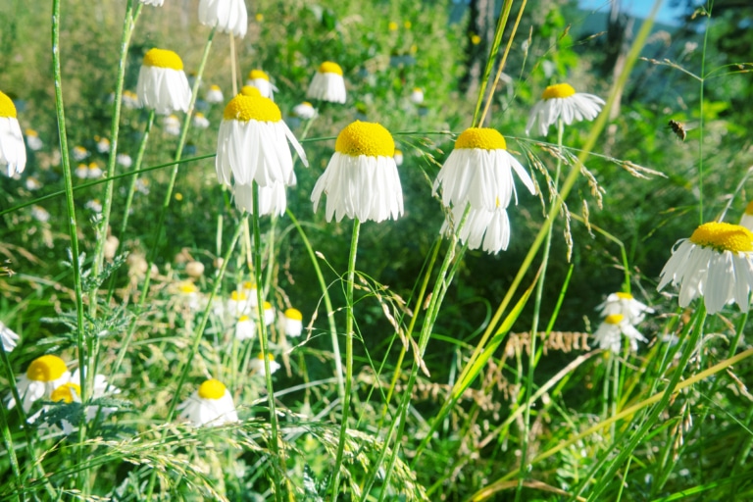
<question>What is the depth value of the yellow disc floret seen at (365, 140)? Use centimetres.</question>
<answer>Around 19.1 cm.</answer>
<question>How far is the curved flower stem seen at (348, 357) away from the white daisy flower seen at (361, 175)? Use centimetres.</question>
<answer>Approximately 4.4 cm.</answer>
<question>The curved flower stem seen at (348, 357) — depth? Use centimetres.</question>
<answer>Looks like 18.0 cm.</answer>
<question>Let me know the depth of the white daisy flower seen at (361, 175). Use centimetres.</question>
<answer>Approximately 19.0 cm.</answer>
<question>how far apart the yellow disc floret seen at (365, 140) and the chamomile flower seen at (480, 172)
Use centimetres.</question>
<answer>Best guess: 3.0 cm.</answer>
